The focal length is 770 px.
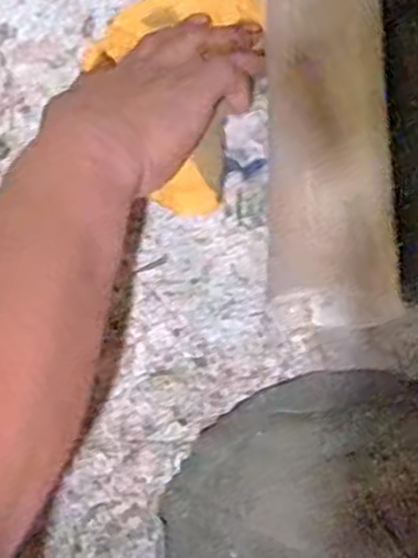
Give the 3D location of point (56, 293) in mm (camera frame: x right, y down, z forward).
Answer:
(-63, 7, 338)

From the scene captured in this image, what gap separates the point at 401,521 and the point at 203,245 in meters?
0.203

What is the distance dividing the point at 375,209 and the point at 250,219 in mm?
100

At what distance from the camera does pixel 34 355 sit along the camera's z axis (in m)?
0.317

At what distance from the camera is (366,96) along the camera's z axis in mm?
427

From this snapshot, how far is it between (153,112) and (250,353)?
0.147 metres

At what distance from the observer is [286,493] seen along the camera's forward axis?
1.283ft

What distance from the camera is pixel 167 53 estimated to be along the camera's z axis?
0.497 m

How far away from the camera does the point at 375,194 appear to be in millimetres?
407

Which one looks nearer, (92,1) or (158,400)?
(158,400)

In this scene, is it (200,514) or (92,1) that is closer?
(200,514)

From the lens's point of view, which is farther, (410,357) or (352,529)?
(410,357)

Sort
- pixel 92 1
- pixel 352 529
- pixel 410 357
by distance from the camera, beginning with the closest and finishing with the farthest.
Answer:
pixel 352 529 < pixel 410 357 < pixel 92 1

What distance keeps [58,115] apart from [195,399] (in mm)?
177

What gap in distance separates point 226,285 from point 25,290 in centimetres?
16.1

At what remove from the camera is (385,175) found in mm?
419

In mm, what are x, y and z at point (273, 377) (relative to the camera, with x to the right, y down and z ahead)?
(37, 56, 434)

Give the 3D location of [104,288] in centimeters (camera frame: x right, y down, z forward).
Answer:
(-4.8, 0.5, 37.1)

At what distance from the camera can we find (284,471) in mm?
397

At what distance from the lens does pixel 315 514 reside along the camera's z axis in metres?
0.384

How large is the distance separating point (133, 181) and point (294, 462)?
0.172m

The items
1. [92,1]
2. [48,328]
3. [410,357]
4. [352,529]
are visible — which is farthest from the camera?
[92,1]

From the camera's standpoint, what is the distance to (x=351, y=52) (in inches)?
17.06
